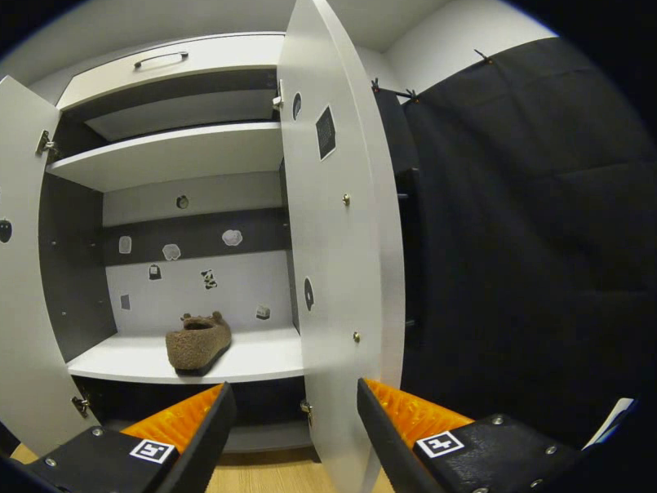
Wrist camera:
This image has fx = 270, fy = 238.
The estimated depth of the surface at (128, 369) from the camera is 31 cm.
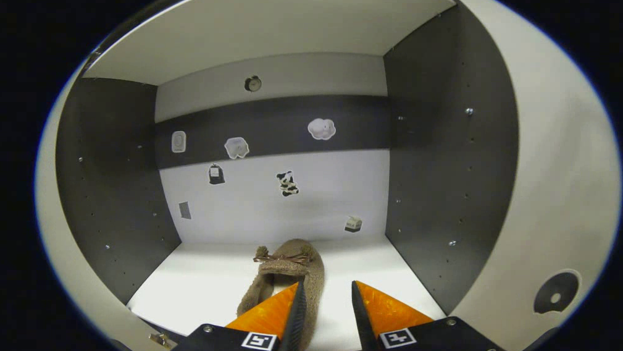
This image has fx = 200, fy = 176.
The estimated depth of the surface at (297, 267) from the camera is 22 cm.
